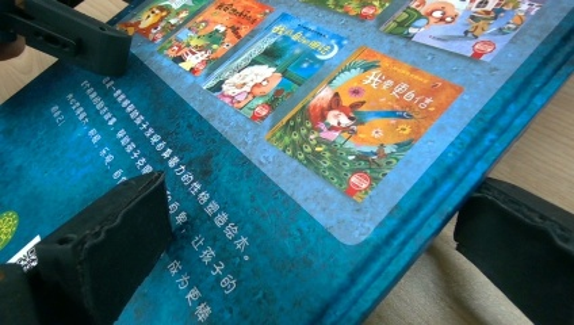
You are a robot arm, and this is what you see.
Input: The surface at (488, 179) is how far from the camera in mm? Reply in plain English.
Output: About 77 mm from the camera.
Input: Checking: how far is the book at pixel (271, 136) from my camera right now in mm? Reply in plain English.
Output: I'd estimate 105 mm.
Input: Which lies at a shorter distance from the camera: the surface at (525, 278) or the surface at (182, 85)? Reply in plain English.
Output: The surface at (525, 278), I think.
